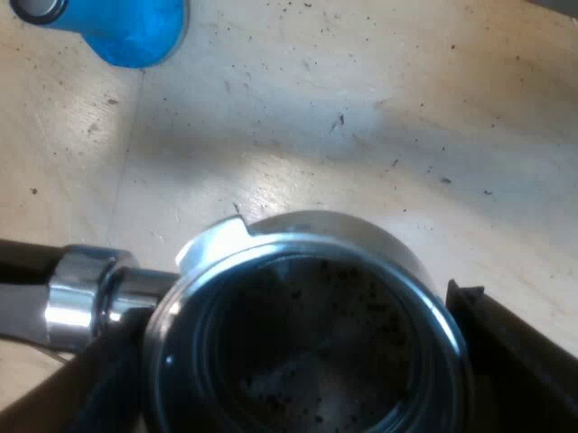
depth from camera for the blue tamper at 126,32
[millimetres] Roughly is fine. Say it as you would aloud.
two hundred twenty-nine millimetres

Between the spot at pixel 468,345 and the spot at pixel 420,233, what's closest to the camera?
the spot at pixel 468,345

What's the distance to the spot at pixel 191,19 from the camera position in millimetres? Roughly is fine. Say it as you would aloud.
two hundred forty-seven millimetres

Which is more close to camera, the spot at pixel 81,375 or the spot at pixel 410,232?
the spot at pixel 81,375

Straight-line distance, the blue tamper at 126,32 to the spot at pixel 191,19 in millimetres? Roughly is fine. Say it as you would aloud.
thirty-two millimetres

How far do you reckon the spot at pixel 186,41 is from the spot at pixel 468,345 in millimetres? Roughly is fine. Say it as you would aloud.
one hundred ninety-seven millimetres

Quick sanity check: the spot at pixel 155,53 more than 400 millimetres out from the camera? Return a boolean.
false

